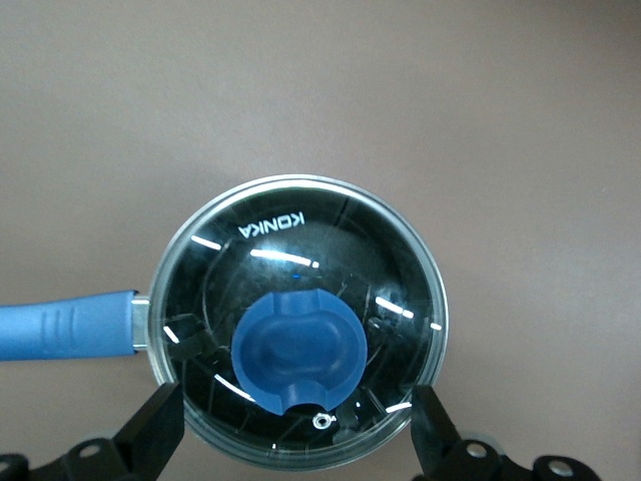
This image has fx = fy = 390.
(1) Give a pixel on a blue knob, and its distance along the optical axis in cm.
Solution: (298, 351), 18.4 centimetres
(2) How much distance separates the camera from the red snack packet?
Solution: I can't spot any red snack packet.
